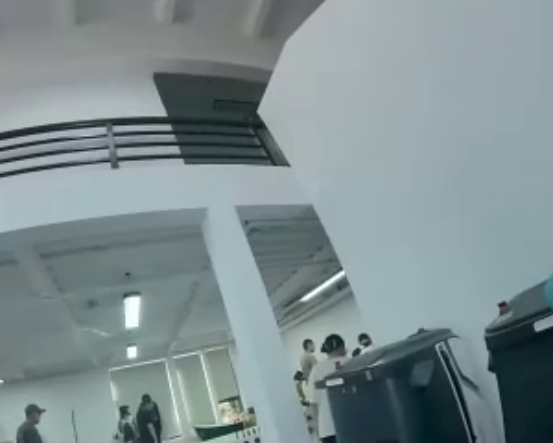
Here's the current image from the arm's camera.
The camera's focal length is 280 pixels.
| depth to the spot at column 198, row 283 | 3.64 m |
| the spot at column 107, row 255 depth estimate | 2.34 m |
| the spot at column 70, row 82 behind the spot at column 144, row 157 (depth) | 0.52 m |
